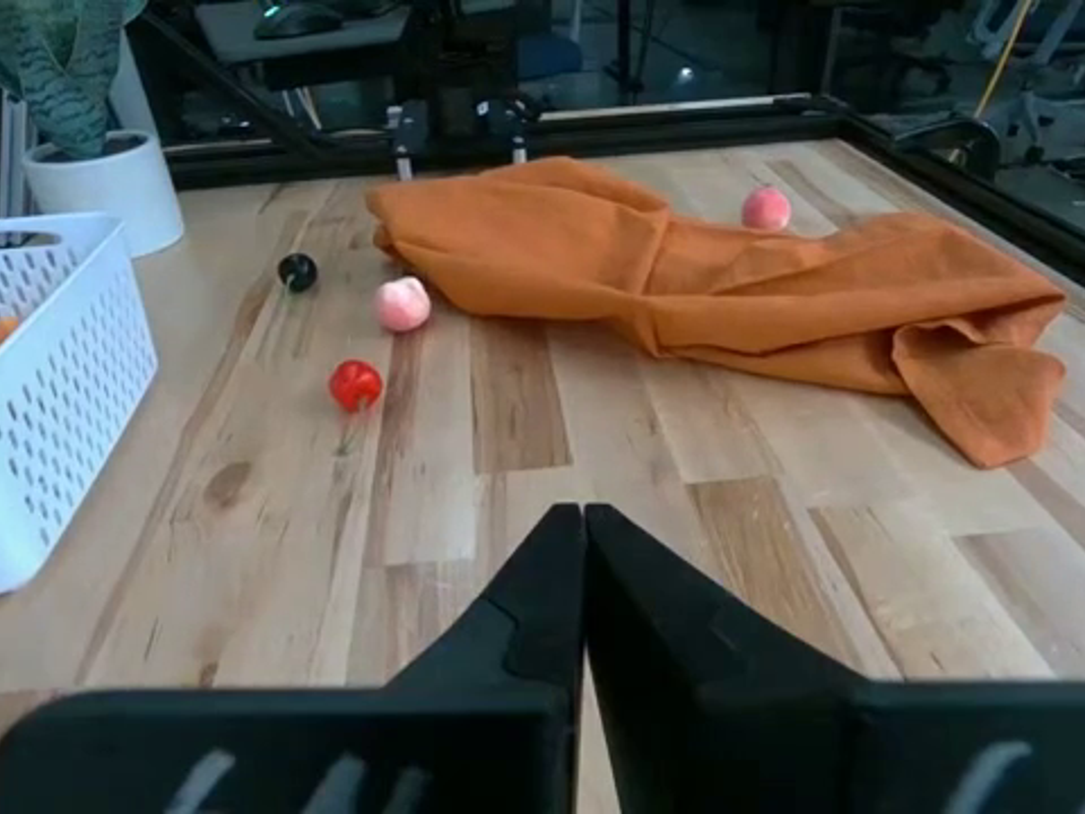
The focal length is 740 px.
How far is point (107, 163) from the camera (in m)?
0.525
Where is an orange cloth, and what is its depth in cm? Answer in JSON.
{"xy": [891, 308], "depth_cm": 34.8}
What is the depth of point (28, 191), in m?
0.605
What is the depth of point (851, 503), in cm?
29.6
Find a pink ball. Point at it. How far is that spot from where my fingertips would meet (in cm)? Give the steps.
Where the fingertips would meet: pixel (582, 533), depth ≈ 10.9 cm
Pink ball: pixel (403, 301), depth ≈ 42.6 cm
Ahead = object depth - fingertip depth = 42.6 - 10.9 = 31.7 cm
Right of the fingertips ≈ -7.2 cm
Down from the fingertips ≈ -8.0 cm
Straight-line distance = sqrt(ahead^2 + right^2 + down^2) = sqrt(31.7^2 + (-7.2)^2 + (-8.0)^2) = 33.5 cm
